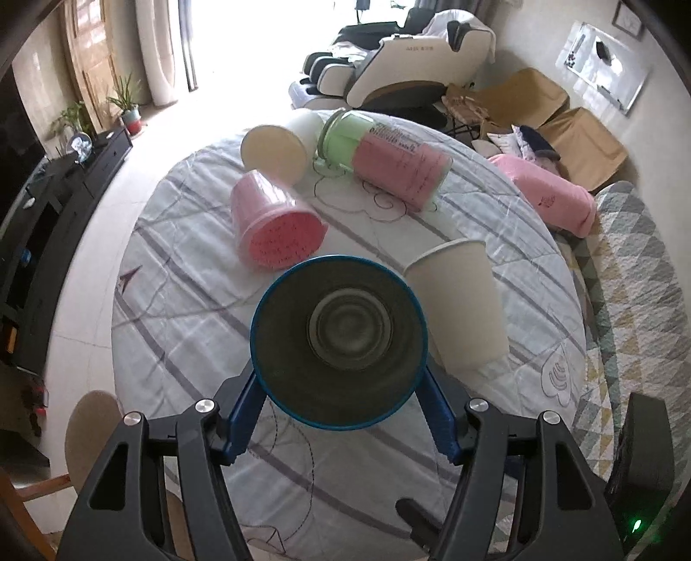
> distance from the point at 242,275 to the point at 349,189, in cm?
That's roughly 14.4 cm.
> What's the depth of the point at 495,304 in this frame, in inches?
I'd say 6.7 in.
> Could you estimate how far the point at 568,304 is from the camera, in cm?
I'd estimate 24.6 cm.
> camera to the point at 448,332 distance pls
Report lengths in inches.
About 6.8 in.
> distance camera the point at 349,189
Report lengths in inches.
10.7 in, roughly.
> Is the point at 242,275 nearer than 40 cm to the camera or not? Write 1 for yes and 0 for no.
1
